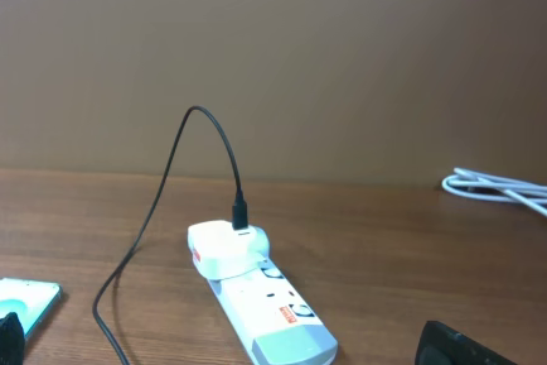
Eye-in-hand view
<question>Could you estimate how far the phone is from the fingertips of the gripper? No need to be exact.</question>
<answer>332mm</answer>
